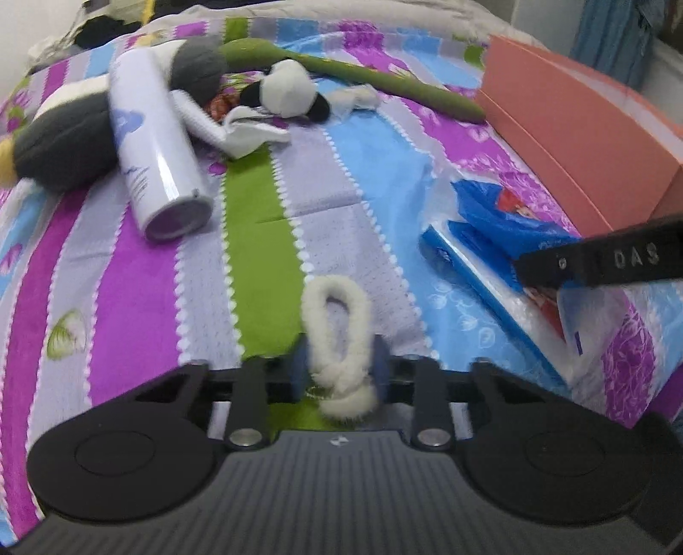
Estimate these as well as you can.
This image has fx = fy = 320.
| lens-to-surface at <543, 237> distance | 150 millimeters. |
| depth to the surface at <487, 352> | 166 millimeters. |
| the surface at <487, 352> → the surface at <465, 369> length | 19 millimeters. |
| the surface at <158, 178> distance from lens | 188 millimeters. |
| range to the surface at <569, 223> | 234 millimeters. |
